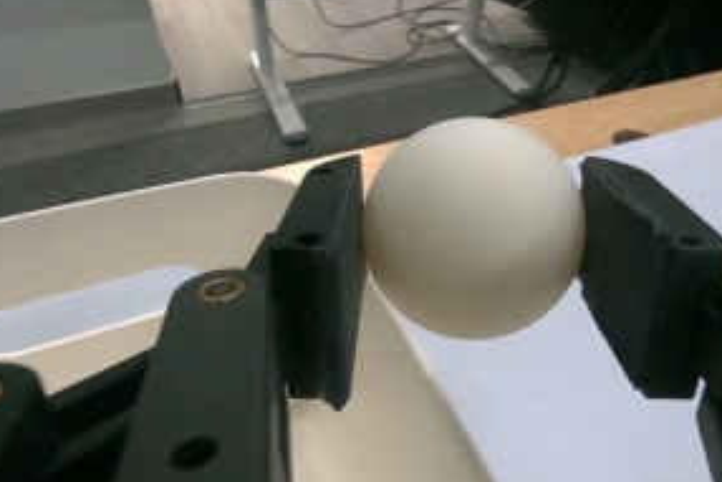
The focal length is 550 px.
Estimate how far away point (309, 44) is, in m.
2.079
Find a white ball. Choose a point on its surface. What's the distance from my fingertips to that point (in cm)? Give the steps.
Where the fingertips would meet: at (460, 226), depth: about 10.8 cm
White ball: at (473, 225), depth: about 10.1 cm
Ahead = object depth - fingertip depth = 10.1 - 10.8 = -0.7 cm
Right of the fingertips: about 0.2 cm
Down from the fingertips: about 0.0 cm
Distance = sqrt(ahead^2 + right^2 + down^2) = sqrt((-0.7)^2 + 0.2^2 + 0.0^2) = 0.7 cm
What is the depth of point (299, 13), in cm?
225.6
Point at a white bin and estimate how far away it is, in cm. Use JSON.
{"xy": [54, 261], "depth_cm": 19.3}
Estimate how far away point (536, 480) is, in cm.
27.8
